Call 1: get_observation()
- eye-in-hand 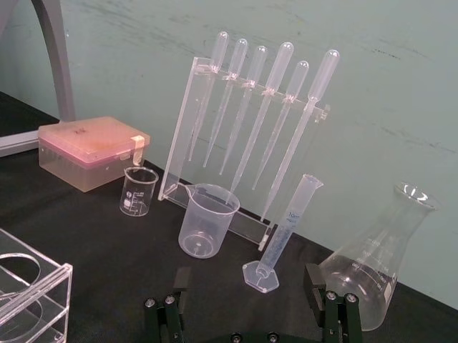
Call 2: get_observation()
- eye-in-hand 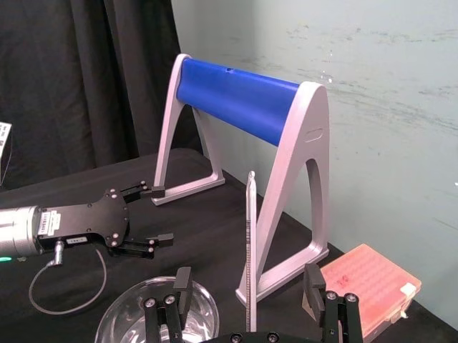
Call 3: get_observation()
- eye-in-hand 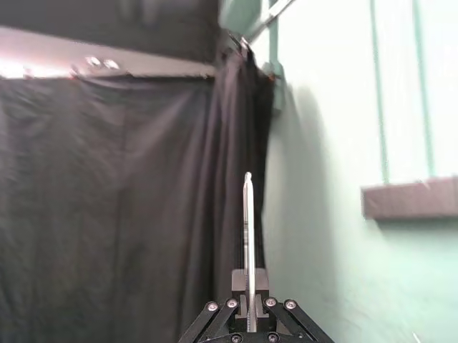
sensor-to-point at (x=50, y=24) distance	2.59 m
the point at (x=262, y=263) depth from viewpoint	1.12 m
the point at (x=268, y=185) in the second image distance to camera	0.32 m
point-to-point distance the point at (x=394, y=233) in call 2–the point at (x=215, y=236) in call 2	0.45 m
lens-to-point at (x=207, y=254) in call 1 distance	0.32 m
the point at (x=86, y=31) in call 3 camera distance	2.63 m
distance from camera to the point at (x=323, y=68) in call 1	0.28 m
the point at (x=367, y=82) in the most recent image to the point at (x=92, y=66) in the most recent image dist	2.55 m
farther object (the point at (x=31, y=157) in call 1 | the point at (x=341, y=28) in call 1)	the point at (x=341, y=28) in call 1
